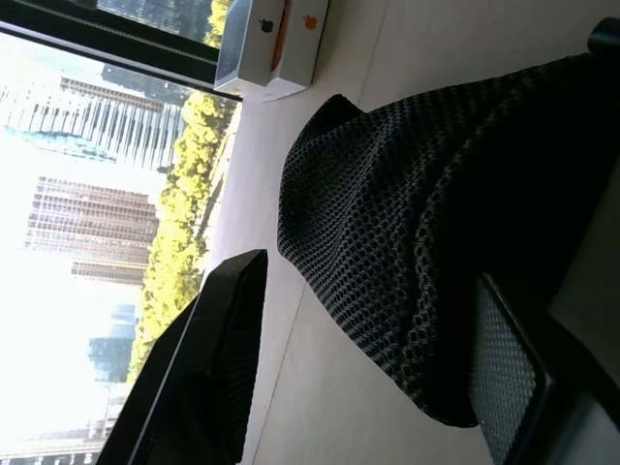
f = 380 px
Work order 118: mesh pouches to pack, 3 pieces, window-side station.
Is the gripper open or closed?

Open

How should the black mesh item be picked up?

Pinch a raised fold of the soft fabric gently and lift it slowly.

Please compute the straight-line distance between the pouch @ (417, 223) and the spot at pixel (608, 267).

4.1 cm

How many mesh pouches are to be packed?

3 pieces

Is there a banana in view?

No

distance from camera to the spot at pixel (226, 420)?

6.5 cm

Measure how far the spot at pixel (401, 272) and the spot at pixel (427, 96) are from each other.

5.6 cm

